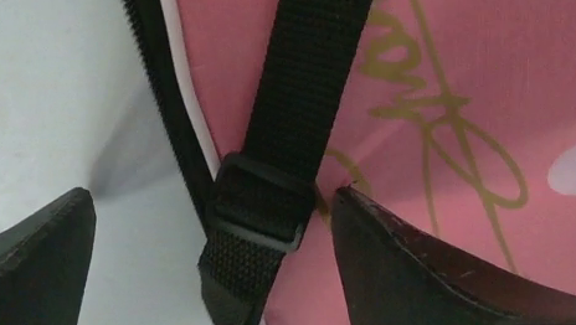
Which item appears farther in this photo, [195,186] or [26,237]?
[195,186]

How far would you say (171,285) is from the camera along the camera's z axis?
0.582 ft

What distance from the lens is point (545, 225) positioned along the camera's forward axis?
18.7 cm

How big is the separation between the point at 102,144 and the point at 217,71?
1.51 inches

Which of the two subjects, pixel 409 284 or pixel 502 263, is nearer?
pixel 409 284

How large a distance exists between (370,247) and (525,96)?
2.96 inches

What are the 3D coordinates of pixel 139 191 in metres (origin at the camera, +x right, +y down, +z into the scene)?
(-0.043, 0.008, 0.152)

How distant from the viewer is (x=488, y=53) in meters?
0.148

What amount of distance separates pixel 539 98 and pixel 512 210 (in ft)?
0.131

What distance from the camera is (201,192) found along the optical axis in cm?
15.3

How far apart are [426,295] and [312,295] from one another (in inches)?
3.94

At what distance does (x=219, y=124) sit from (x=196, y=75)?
0.052 feet

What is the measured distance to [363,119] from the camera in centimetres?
15.1

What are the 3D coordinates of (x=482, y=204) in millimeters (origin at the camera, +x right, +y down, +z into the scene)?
(59, 13, 178)

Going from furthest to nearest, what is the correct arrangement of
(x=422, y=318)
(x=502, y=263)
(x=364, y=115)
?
(x=502, y=263)
(x=364, y=115)
(x=422, y=318)

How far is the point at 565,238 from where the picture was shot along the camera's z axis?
19.2 cm

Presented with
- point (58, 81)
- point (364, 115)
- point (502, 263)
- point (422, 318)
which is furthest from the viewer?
point (502, 263)

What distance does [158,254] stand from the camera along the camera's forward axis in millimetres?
168

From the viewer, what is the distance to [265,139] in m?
0.143

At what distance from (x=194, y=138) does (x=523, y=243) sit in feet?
0.383

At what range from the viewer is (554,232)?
0.190 m

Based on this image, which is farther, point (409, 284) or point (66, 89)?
point (66, 89)

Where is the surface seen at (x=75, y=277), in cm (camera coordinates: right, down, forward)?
(-5.0, 2.7, 12.2)
